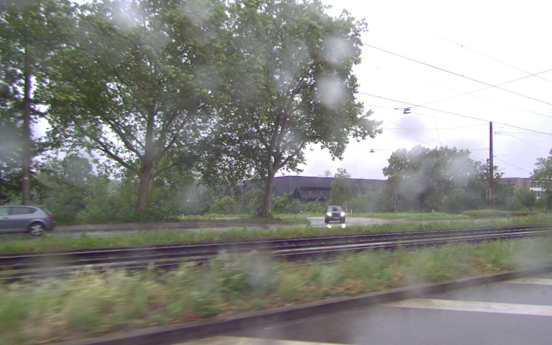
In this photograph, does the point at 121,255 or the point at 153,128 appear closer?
the point at 121,255

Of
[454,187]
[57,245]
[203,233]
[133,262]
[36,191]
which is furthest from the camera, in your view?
[454,187]

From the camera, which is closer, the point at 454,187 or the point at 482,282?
the point at 482,282

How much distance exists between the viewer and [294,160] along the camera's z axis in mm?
41966

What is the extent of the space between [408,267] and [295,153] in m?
33.1

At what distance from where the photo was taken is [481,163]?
67800 millimetres

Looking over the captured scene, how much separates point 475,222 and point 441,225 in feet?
10.8

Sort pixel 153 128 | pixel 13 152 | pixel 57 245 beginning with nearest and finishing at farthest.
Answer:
pixel 57 245, pixel 13 152, pixel 153 128

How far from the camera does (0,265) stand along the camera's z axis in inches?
296

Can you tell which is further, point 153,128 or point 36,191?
point 153,128

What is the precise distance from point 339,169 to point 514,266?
2661 inches

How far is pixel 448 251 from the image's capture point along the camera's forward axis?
24.3 ft

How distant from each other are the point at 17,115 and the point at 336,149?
28522mm

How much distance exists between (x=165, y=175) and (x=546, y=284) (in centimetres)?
3009

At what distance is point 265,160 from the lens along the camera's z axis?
32.8 metres

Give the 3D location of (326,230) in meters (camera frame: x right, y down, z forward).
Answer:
(2.06, 2.29, 15.49)

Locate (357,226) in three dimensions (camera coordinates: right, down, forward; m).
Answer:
(3.59, 2.30, 16.78)

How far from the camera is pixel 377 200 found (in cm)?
6840

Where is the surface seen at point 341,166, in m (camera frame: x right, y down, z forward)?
(12.83, -1.15, 74.58)

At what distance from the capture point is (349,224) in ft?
53.9

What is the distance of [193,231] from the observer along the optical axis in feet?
41.5

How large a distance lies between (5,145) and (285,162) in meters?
23.2

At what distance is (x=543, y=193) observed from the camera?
74.6 metres
